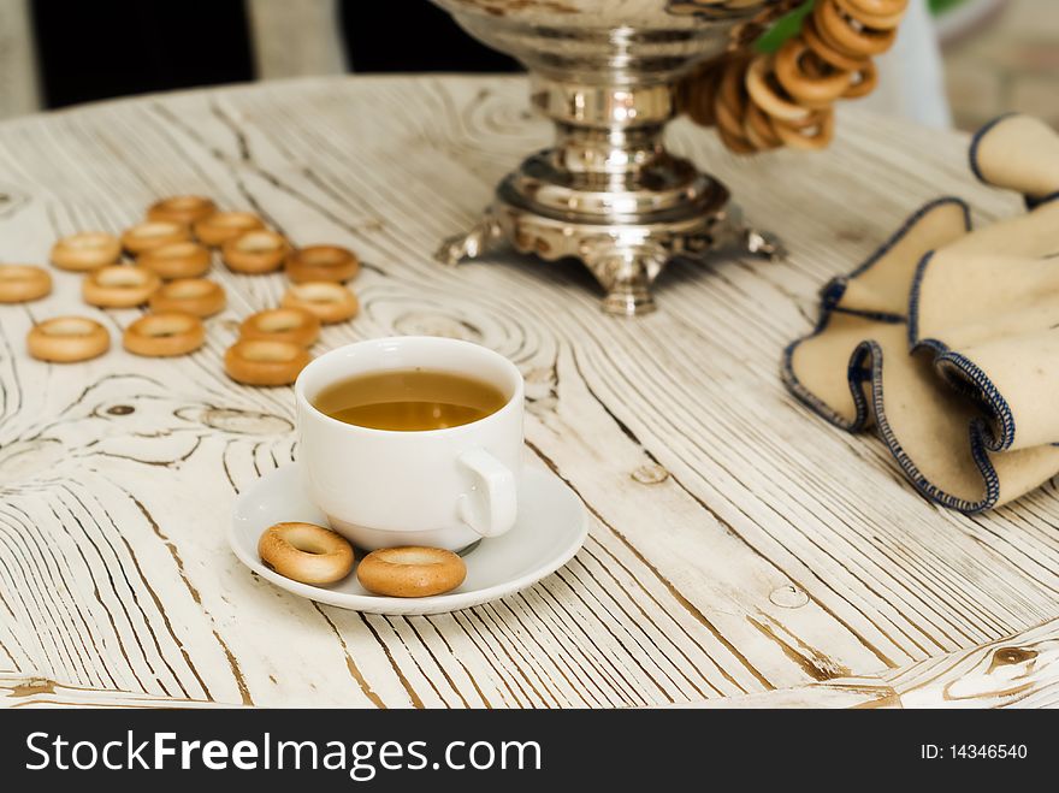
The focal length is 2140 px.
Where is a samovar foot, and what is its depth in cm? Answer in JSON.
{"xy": [626, 274], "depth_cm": 116.3}
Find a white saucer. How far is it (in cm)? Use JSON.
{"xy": [484, 562], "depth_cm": 87.6}
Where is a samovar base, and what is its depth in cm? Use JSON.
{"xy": [611, 244], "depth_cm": 116.7}
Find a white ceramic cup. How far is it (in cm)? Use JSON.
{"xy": [413, 463], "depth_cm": 84.4}
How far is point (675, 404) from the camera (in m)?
1.05
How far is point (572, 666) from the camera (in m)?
0.84
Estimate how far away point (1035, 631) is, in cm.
86.3
